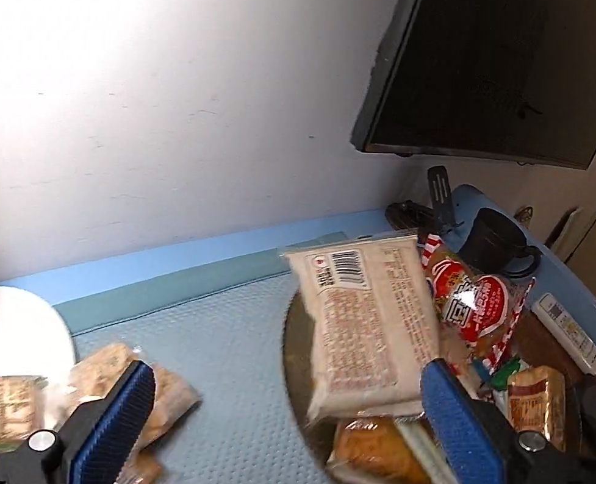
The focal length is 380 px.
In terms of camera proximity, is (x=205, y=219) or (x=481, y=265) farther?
(x=481, y=265)

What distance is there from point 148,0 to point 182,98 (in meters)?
0.093

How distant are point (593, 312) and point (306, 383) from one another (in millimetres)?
446

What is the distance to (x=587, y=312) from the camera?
398mm

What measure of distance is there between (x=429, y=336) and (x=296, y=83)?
26.5 cm

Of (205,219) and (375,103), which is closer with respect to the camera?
(375,103)

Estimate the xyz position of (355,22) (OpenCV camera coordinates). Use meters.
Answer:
(0.060, -0.224, 0.333)

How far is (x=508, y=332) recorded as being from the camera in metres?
0.266

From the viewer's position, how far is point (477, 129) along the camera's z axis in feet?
1.197

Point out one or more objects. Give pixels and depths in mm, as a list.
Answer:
- large white pack (365,325): 213 mm
- small brown pack (538,404): 206 mm
- red-and-white pack (474,307): 267 mm
- bread pack (379,453): 187 mm

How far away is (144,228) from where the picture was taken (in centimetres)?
35.0

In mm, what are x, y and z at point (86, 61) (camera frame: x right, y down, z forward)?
(-155, -137, 225)

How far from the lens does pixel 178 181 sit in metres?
0.343

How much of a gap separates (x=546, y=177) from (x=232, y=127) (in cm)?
104.3

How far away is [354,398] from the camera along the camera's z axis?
189 mm

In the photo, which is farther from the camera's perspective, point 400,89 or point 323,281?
point 400,89

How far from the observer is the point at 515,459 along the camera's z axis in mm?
63

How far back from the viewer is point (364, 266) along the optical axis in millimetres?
244
